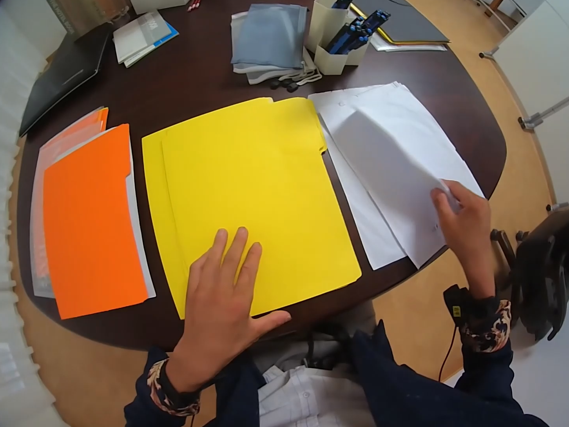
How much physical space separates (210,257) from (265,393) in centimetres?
26.8

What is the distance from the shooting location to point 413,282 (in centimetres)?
97.1

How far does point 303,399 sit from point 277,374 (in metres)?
0.070

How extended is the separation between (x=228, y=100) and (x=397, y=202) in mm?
314

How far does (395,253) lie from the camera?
0.324 meters

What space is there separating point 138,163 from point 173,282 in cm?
19.3

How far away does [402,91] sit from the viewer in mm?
368

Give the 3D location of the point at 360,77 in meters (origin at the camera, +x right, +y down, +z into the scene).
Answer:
(0.138, -0.256, 0.383)

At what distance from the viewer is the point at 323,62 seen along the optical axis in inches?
13.73

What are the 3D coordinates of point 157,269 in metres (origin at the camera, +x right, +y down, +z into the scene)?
(-0.182, 0.078, 0.304)

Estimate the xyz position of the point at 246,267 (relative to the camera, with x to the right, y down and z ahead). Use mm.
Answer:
(-44, 62, 275)

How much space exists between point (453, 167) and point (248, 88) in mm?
384

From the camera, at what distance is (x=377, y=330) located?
1.448ft

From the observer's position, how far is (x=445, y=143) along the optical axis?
354 millimetres

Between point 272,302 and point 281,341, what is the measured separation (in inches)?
5.80

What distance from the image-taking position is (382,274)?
12.53 inches

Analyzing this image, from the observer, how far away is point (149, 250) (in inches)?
12.09

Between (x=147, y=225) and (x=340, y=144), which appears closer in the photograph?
(x=147, y=225)

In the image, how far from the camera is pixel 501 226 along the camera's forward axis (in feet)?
3.780

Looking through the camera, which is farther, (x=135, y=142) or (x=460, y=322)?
(x=135, y=142)
